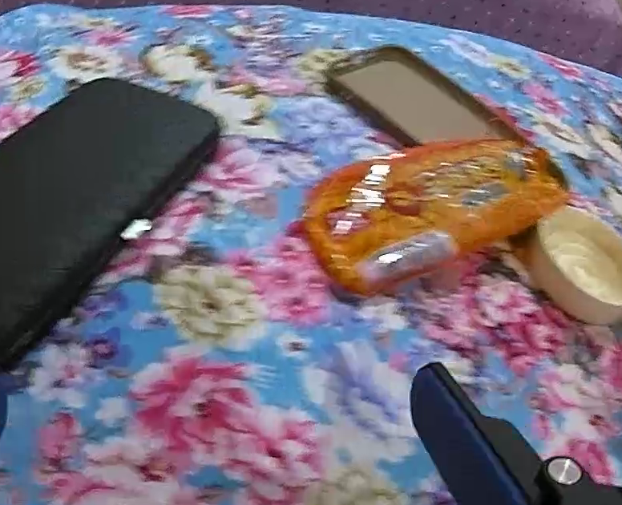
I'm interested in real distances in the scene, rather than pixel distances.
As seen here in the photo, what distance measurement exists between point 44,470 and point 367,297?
0.409ft

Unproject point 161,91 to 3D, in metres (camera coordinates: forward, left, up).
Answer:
(0.227, 0.072, 0.080)

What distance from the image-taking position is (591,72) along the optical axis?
0.374 metres

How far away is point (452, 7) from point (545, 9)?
22.0 centimetres

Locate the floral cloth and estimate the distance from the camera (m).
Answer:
(205, 338), 0.157 m

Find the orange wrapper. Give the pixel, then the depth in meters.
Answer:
[434, 210], 0.205 meters

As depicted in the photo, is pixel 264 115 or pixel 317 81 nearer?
pixel 264 115

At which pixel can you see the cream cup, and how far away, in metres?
(586, 266), 0.215 metres

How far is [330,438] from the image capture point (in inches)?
5.69

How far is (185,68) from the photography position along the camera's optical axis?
0.863ft

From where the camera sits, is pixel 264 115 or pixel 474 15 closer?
pixel 264 115

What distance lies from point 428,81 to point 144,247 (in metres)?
0.211

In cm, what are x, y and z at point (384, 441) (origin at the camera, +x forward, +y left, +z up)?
(14.7, -2.5, -5.9)

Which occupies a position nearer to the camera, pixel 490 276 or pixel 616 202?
pixel 490 276

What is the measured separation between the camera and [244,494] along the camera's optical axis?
0.417ft

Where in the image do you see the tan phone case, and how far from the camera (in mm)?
(422, 98), 282 mm

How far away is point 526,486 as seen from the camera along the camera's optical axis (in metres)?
0.073

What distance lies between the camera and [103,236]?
164mm

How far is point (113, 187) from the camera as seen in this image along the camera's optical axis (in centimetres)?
17.9

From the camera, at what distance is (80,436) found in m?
0.126

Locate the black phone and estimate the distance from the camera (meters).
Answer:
[53, 210], 0.165 meters

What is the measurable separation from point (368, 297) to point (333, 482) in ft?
0.234
